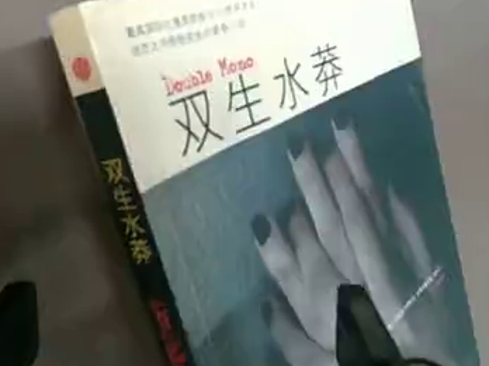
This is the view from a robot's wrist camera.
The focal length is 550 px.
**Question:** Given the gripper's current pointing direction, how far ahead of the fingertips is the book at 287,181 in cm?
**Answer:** 2.9

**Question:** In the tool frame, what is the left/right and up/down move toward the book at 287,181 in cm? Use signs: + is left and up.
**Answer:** (-3.0, 2.6)

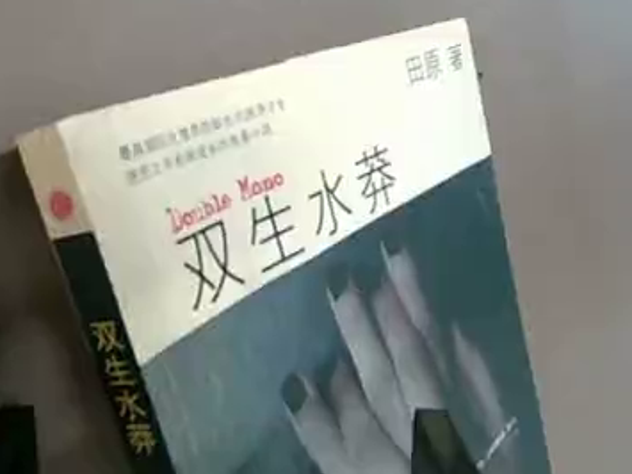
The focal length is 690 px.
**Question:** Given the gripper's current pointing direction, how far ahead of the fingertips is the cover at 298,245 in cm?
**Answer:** 2.3

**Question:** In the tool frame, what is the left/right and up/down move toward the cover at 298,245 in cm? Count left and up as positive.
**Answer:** (-1.6, 3.6)

